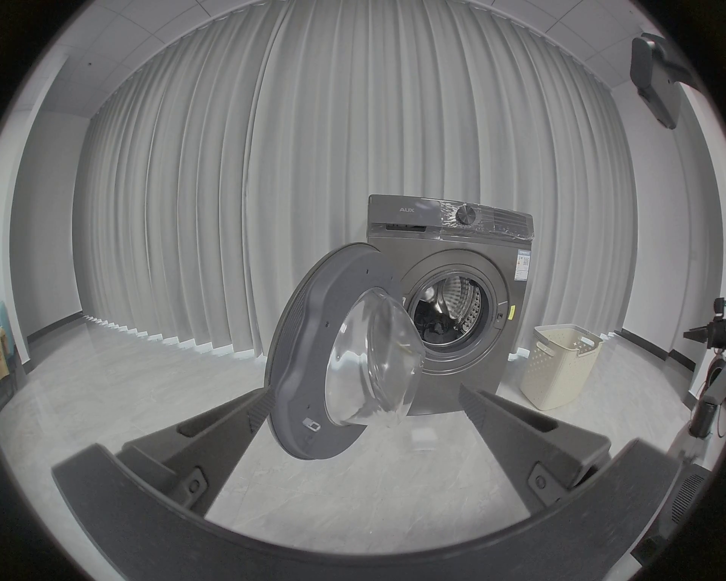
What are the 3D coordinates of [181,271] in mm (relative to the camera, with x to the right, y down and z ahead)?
(-1162, -125, 989)

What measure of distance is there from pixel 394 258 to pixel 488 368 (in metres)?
0.581

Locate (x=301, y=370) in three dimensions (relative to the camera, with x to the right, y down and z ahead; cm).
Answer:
(-7.6, 10.0, 23.0)

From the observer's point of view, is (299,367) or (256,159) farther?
(256,159)

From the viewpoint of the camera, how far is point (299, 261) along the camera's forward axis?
3.181ft

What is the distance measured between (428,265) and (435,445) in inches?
25.91

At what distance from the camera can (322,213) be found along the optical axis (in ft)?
2.986

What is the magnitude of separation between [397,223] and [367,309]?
0.321m

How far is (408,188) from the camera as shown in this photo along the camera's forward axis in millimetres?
921

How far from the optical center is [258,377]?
943 millimetres

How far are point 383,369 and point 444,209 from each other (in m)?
0.486

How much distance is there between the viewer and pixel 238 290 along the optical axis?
1.035 meters

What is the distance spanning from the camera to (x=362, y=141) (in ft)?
2.851

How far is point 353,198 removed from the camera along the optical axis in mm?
967

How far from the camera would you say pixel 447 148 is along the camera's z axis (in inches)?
33.32

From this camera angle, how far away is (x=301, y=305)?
0.805ft

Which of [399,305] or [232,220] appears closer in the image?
[399,305]

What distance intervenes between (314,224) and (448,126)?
0.901 metres

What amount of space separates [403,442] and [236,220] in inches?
51.81

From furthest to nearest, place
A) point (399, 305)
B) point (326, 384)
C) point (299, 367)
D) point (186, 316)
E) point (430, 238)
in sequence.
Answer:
point (186, 316), point (430, 238), point (399, 305), point (326, 384), point (299, 367)

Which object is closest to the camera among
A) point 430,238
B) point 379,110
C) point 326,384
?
point 326,384

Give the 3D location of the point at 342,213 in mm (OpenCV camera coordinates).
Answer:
(-103, -396, 973)
